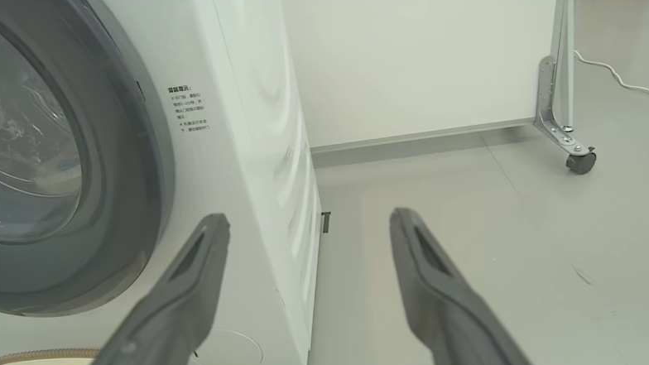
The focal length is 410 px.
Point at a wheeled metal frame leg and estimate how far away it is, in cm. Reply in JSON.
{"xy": [582, 153], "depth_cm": 93.8}
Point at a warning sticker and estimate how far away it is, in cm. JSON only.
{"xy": [185, 98], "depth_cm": 39.1}
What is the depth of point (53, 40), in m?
0.342
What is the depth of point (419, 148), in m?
1.198
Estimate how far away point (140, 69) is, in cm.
37.4
